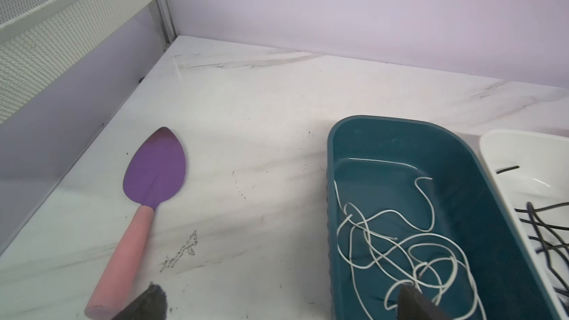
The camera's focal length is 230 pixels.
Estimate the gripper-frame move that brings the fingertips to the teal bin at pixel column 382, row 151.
Right by 13.6 cm, down by 3.3 cm, forward by 22.3 cm.
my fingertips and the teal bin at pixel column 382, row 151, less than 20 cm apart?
No.
